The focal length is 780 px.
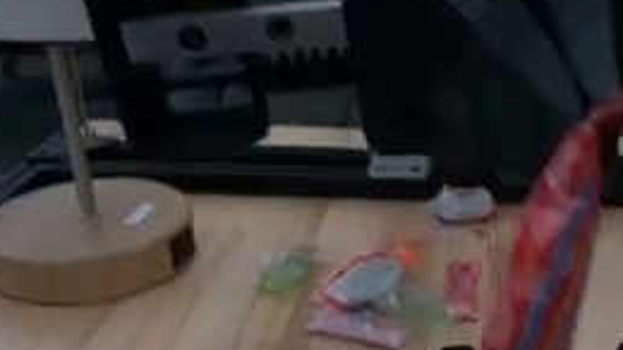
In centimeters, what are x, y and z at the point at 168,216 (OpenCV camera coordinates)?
(-9.8, 3.1, 58.4)

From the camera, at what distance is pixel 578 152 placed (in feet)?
0.35

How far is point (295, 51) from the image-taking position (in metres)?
0.19

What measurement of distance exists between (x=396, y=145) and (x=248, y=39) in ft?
0.14

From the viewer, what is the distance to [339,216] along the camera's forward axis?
0.64 meters

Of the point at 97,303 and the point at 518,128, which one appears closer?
the point at 518,128

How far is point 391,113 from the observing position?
179 mm

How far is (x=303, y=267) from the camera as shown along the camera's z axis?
0.57 metres

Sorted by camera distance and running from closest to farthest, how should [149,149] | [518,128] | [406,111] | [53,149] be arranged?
[518,128]
[406,111]
[149,149]
[53,149]

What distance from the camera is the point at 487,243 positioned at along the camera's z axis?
0.59m

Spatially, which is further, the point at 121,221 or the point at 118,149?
the point at 118,149

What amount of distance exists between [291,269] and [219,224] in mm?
103

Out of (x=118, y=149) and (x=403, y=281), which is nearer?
(x=403, y=281)

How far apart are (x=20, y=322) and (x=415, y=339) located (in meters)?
0.25

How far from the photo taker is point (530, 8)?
0.493 feet

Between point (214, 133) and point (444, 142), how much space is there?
0.06 metres

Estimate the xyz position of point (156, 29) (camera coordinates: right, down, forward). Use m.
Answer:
(-0.034, -0.032, 0.190)

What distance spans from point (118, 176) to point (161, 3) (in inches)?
21.54

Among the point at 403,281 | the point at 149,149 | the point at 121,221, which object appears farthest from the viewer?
the point at 121,221

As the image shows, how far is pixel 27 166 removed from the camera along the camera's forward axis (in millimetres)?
719

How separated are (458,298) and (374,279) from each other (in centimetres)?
5.9

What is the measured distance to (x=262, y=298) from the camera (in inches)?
20.95

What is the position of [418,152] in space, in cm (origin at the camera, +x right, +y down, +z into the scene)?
(2.5, -0.5, 18.0)
